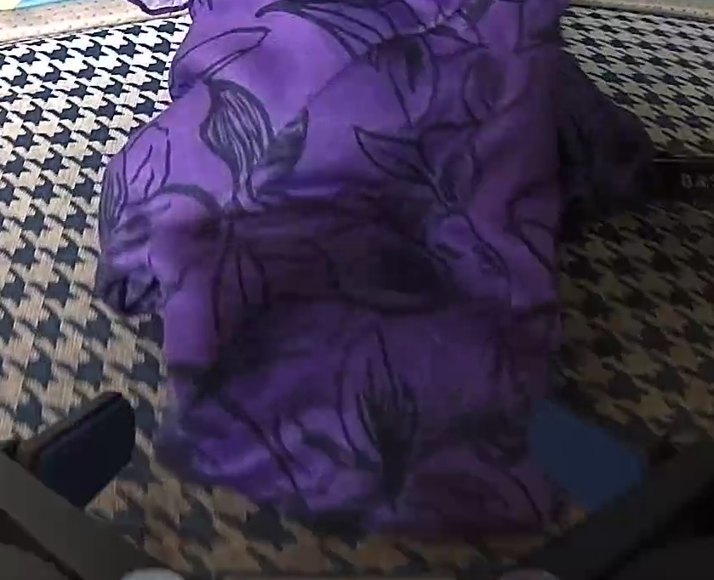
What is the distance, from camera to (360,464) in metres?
0.199

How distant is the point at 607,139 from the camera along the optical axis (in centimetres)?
28.7

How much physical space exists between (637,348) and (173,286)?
0.643 ft

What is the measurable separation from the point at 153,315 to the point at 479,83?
166 millimetres

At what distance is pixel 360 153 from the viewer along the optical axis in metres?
0.227

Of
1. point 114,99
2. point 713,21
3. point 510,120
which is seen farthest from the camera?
point 713,21

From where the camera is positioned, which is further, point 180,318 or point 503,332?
point 503,332

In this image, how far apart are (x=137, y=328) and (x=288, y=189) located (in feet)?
0.306

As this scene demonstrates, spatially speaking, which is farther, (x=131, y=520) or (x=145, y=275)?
(x=145, y=275)

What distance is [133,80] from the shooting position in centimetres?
36.5

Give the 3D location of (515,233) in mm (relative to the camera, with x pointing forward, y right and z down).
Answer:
(223, 57, -20)

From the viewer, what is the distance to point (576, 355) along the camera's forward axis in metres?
0.259

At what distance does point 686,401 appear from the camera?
24.3 centimetres

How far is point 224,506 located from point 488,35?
0.195m

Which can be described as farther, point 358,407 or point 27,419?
point 27,419

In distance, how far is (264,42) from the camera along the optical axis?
23.0cm

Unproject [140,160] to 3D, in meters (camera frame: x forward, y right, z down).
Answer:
(0.249, -0.090, -0.053)

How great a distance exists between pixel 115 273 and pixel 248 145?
0.072 meters

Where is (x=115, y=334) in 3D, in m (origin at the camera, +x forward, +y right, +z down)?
(0.259, -0.103, 0.020)

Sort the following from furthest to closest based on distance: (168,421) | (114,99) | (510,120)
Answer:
(114,99) > (510,120) > (168,421)

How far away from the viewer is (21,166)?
320 millimetres

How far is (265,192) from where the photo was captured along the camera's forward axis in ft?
0.758

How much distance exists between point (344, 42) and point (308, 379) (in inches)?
4.86
